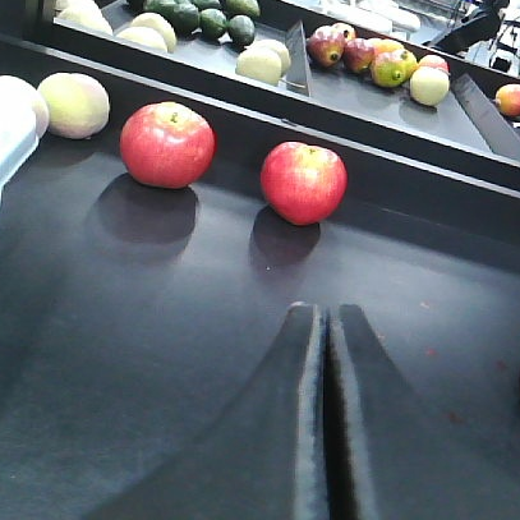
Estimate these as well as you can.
Does the red apple at (x=166, y=139) measure less than 7.3 inches from side to side?
yes
